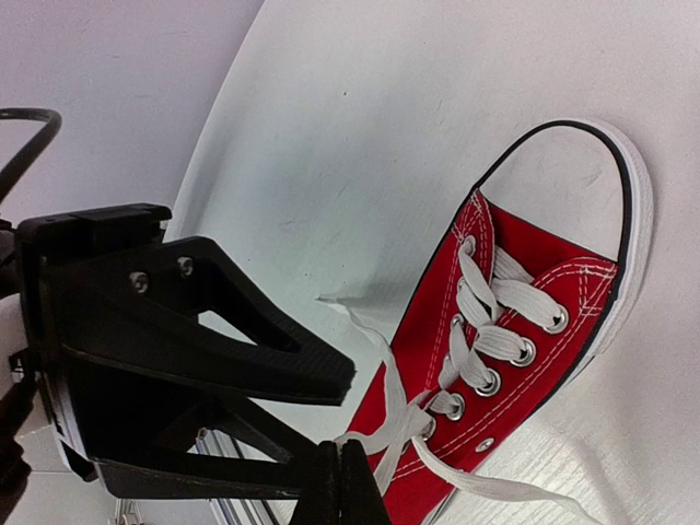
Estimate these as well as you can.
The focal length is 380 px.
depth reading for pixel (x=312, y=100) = 323 mm
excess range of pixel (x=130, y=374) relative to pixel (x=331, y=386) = 20 mm
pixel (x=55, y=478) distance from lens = 987 mm
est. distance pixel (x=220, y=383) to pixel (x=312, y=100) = 297 mm
